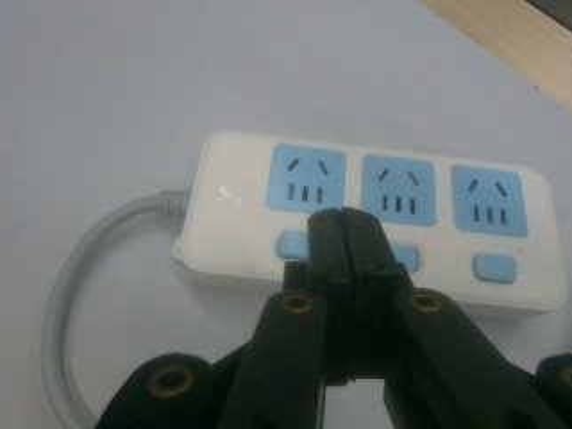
Give me the range from the camera to point (299, 104). approximately 23.2 cm
Which is the more faraway one, point (61, 68) or point (258, 245)? point (61, 68)
What depth does the camera see point (43, 397) at? approximately 16.9 cm
which of point (490, 335) and point (2, 170) does the camera see from farther away point (2, 170)
Estimate depth: point (16, 113). approximately 22.6 cm
How far is it from point (43, 397) over to point (299, 104)? approximately 19.2 cm
